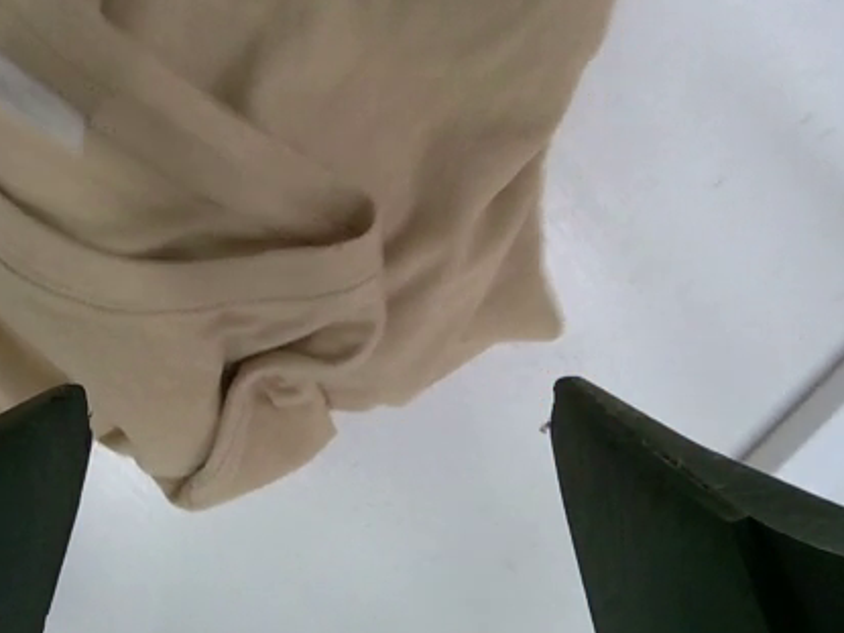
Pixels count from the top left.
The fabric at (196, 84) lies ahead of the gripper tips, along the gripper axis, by 120 mm.
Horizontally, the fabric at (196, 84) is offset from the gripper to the left.
